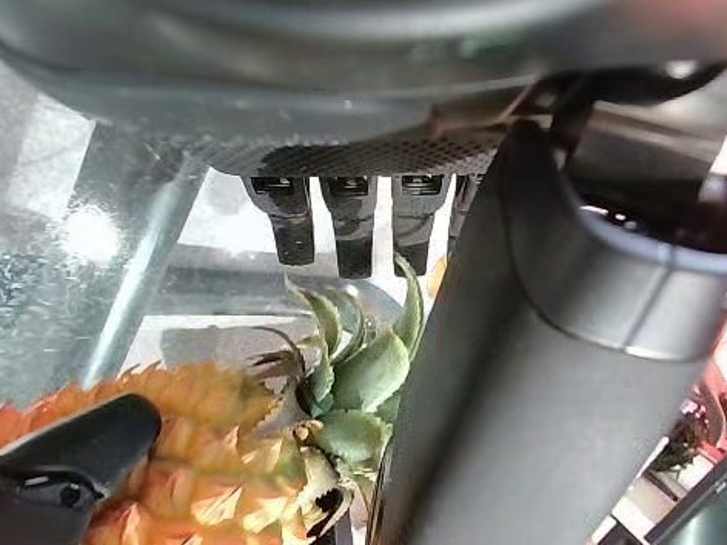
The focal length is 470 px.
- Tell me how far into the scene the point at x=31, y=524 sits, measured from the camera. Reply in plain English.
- From where the picture was taken, the point at x=31, y=524 is about 107 millimeters away.
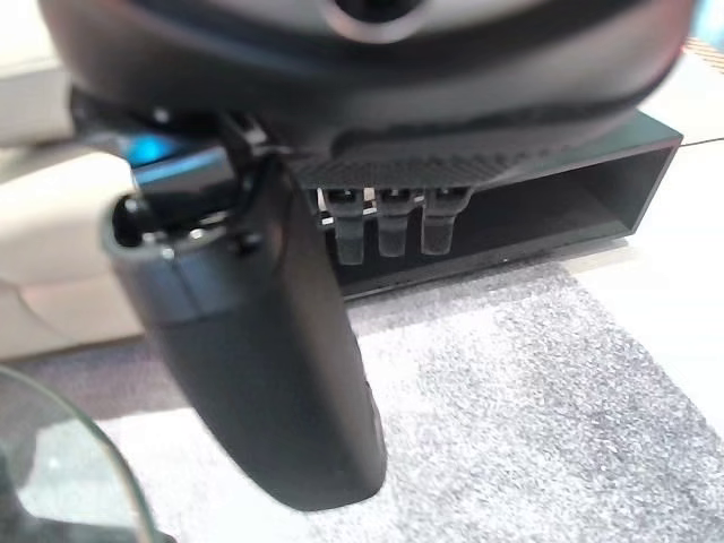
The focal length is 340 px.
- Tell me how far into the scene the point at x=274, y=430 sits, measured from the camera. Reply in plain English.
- From where the picture was taken, the point at x=274, y=430 is about 76 millimeters away.
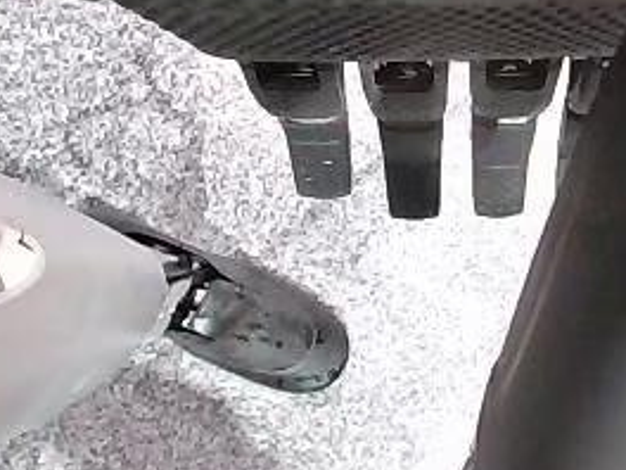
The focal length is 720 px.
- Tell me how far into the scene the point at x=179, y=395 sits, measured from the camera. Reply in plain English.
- From where the picture was taken, the point at x=179, y=395 is about 515 millimeters away.
